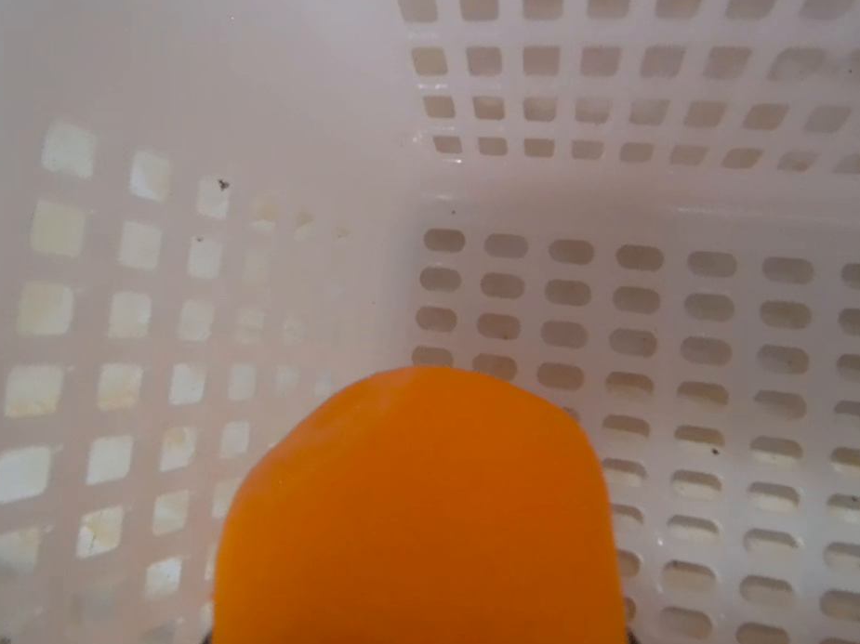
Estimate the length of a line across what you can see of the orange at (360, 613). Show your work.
Physical size ≈ 4.5 cm
Edge pixels: (214, 613), (623, 613)
Size in pixels = 623 − 214 = 409 px
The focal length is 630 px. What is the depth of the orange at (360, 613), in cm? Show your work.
Distance from the camera = focal length × physical size / size in pixels = 630 × 4.5 / 409 = 6.9 cm
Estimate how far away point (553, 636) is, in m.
0.066
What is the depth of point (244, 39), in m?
0.102
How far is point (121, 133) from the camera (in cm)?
9.3
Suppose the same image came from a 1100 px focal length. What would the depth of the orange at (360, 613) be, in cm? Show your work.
Distance from the camera = focal length × physical size / size in pixels = 1100 × 4.5 / 409 = 12.1 cm
